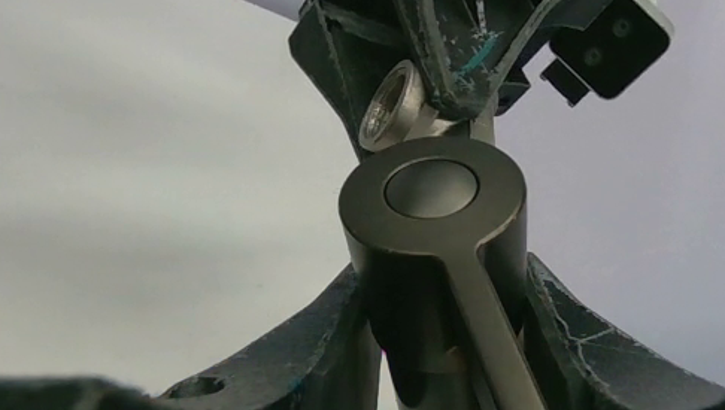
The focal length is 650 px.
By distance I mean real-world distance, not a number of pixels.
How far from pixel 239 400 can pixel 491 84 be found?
116 mm

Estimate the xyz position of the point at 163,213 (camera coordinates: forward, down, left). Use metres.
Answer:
(0.480, 0.006, 0.138)

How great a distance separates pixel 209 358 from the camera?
0.42 m

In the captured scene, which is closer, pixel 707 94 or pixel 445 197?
pixel 445 197

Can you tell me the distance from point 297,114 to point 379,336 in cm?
64.8

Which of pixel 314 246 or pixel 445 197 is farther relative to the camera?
pixel 314 246

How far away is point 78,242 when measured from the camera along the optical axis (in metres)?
0.41

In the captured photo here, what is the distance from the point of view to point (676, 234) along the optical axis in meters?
0.74

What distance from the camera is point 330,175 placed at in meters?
0.69

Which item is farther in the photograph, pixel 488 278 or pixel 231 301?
pixel 231 301

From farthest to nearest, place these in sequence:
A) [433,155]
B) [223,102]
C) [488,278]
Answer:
[223,102] → [433,155] → [488,278]

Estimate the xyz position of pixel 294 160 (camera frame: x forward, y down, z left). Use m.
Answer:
(0.664, -0.045, 0.065)

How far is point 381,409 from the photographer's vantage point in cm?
49.3

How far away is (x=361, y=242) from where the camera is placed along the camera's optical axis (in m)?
0.10

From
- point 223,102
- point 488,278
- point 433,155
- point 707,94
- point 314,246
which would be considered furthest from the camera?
point 707,94

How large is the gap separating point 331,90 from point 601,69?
0.14 m

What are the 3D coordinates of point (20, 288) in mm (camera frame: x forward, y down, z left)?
(368, 44, 178)

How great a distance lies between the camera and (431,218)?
3.77 inches

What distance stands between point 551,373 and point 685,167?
0.74 meters

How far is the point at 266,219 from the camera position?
563mm

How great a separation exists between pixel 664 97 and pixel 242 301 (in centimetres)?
56.7

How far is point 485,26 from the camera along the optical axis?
7.06 inches
